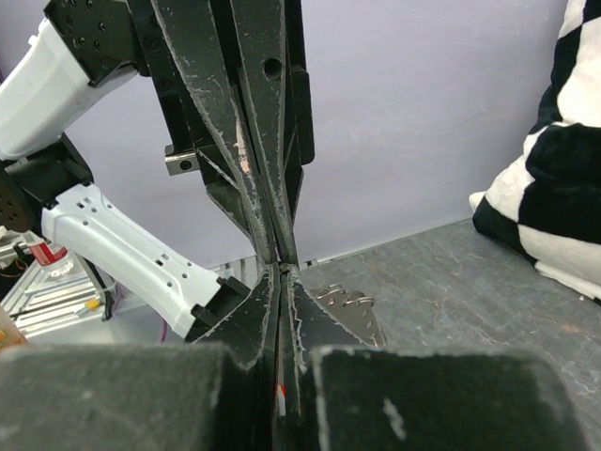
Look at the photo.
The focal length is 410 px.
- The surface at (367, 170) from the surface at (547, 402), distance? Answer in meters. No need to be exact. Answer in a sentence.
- distance from the surface at (367, 170) to the surface at (547, 402) is roughly 0.71 m
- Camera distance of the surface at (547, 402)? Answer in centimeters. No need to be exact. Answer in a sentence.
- The surface at (547, 402) has a depth from the camera of 3 cm.
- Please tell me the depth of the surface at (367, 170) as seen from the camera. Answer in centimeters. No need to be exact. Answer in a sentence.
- The z-distance from the camera to the surface at (367, 170) is 73 cm.
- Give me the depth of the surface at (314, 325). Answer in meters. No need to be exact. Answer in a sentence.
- The surface at (314, 325) is at a depth of 0.09 m.
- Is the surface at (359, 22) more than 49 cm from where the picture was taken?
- yep
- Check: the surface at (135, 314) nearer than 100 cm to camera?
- yep
